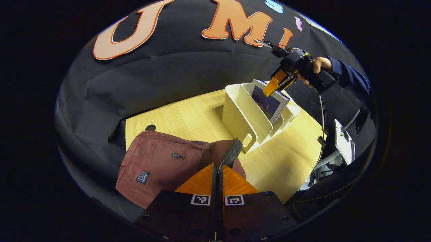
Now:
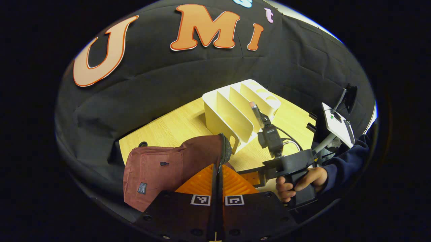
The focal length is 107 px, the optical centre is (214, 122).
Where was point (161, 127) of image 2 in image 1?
[174, 113]
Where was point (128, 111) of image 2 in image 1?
[143, 90]
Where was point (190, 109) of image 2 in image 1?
[206, 99]
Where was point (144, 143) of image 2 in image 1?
[153, 126]
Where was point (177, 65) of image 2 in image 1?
[204, 53]
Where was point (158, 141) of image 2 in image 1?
[168, 126]
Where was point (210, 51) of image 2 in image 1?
[239, 46]
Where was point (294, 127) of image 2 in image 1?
[306, 137]
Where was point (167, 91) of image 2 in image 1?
[188, 77]
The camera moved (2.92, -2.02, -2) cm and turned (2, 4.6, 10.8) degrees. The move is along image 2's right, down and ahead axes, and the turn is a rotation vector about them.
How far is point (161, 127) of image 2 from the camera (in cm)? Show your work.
Same point in image 1: (174, 113)
Lens distortion: too large to triangulate
Estimated depth ≈ 52.0 cm
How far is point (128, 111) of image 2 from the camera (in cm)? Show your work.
Same point in image 1: (143, 90)
Lens distortion: too large to triangulate
Estimated depth ≈ 36.8 cm
